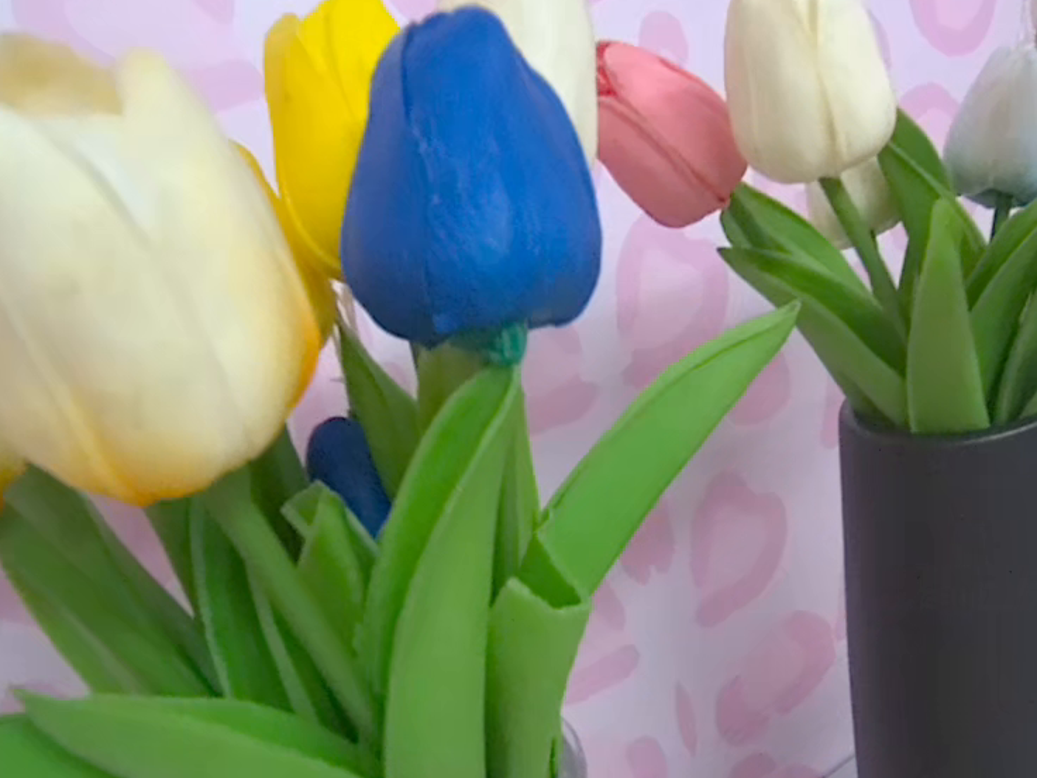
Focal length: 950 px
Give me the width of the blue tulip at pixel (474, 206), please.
0.033 m
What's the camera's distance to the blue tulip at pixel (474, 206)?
0.123 m
